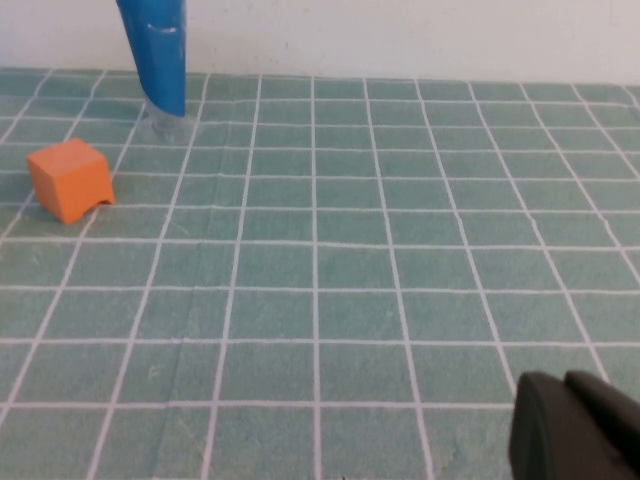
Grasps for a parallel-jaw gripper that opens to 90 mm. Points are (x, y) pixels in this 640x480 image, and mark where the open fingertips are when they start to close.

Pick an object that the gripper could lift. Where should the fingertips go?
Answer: [[12, 210], [116, 165]]

